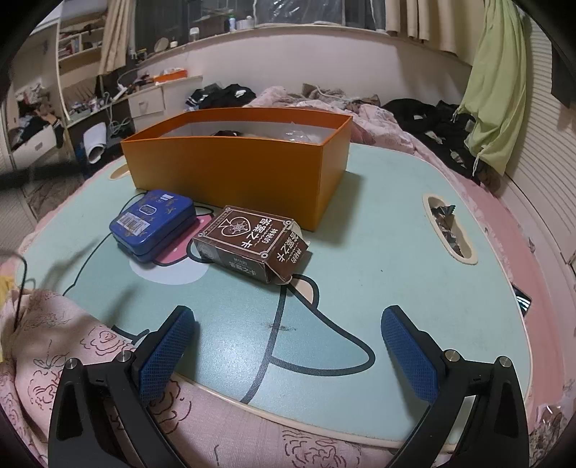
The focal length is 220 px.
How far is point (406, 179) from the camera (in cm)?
23.7
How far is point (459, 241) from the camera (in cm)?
16.3
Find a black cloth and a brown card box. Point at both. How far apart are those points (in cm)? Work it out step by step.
Black cloth: pixel (233, 96), depth ≈ 107.7 cm
Brown card box: pixel (256, 244), depth ≈ 12.8 cm
Difference in the image plane ≈ 92.4 cm
Depth difference = 107.7 − 12.8 = 94.9 cm
Total distance = √(difference in the image plane² + depth difference²) = √(92.4² + 94.9²) = 132.5 cm
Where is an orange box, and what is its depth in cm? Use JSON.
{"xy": [291, 179], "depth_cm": 14.5}
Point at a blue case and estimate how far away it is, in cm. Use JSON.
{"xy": [144, 228], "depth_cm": 14.3}
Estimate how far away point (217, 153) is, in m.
0.15
